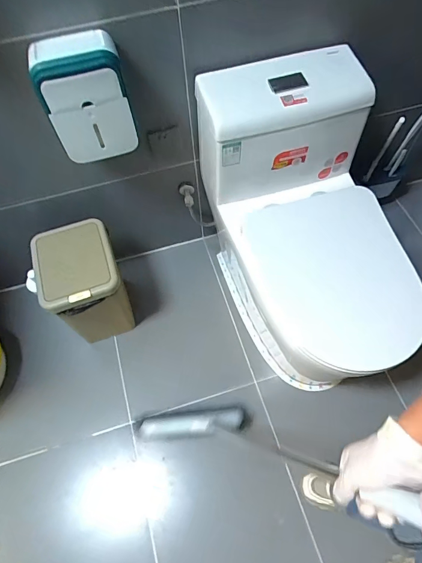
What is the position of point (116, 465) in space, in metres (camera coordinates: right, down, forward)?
(-0.278, 0.544, 1.074)

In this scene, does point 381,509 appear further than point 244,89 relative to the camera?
No

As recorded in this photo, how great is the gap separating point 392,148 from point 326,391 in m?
0.840

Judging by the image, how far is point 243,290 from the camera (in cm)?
127.9

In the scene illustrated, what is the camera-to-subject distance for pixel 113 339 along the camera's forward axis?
124.7 cm

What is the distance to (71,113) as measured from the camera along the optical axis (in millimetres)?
734

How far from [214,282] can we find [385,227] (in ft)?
2.208

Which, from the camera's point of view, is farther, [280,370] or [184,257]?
[184,257]

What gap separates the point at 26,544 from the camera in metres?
1.002

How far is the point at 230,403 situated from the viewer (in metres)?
1.104

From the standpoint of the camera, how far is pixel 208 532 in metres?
1.008

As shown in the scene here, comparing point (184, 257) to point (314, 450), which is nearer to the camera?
point (314, 450)

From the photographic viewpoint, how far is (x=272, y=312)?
896 millimetres

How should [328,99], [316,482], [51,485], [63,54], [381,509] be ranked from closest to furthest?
[381,509]
[63,54]
[328,99]
[316,482]
[51,485]

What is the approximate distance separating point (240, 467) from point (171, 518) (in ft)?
0.770

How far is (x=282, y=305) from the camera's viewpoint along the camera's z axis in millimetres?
899

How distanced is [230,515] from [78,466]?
0.468 metres

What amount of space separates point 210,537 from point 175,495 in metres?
0.143

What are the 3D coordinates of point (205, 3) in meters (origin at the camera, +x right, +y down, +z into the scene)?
(-0.012, -0.592, 0.775)

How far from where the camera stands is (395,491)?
333 millimetres

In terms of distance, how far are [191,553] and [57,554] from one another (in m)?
0.370

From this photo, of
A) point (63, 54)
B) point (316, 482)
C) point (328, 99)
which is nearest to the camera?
point (63, 54)

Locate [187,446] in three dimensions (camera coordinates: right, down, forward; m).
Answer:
(-0.069, 0.482, 1.061)
